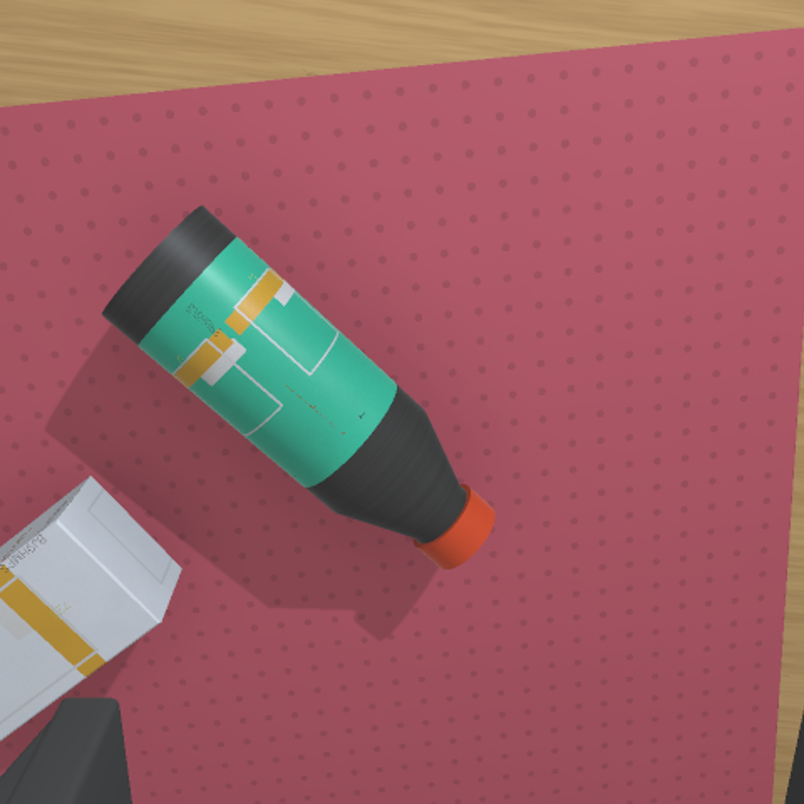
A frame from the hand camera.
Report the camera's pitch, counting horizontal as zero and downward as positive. roughly 72°
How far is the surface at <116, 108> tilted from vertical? roughly 90°
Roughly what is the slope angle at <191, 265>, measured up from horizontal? roughly 31°
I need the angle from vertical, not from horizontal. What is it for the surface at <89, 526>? roughly 0°
